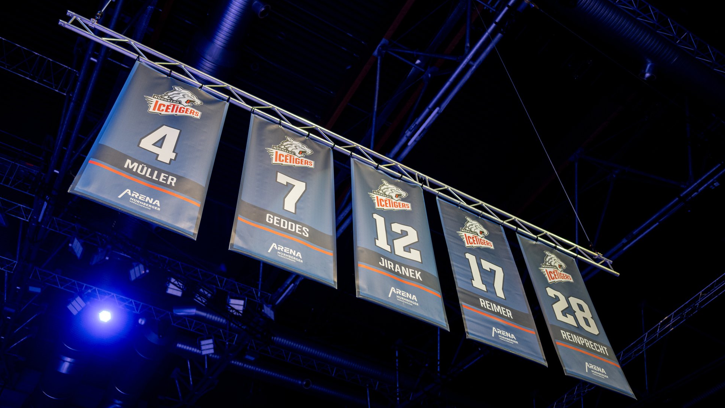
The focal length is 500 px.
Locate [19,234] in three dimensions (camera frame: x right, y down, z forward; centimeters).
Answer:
(-768, 69, 1120)

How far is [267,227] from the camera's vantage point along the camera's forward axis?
15.4ft

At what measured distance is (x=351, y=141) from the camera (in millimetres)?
6995

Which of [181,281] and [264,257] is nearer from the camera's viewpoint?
[264,257]

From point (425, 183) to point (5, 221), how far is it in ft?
33.5

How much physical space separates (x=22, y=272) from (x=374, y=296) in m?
10.4

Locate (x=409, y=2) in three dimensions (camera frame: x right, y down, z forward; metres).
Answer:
(0.73, -3.16, 7.80)

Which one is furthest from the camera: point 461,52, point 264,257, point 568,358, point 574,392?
point 574,392

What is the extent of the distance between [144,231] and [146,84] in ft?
22.2

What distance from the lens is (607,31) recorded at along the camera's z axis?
24.4 feet

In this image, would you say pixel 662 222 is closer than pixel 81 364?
Yes

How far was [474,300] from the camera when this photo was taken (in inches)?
222

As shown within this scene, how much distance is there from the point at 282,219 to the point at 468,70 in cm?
424

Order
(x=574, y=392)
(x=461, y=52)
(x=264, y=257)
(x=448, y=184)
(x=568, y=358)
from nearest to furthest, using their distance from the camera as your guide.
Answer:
(x=264, y=257) → (x=568, y=358) → (x=461, y=52) → (x=448, y=184) → (x=574, y=392)

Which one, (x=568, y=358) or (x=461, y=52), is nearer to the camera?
(x=568, y=358)

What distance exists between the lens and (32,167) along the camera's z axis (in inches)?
424

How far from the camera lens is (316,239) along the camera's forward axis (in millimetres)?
4953

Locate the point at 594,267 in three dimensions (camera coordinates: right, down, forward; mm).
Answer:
(4959, 1357, 10520)

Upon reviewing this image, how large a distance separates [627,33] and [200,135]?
20.9 ft

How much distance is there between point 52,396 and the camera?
11988 mm

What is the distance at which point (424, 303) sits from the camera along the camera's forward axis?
5.07 meters

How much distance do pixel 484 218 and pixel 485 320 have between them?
2351 mm

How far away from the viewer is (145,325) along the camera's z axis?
480 inches
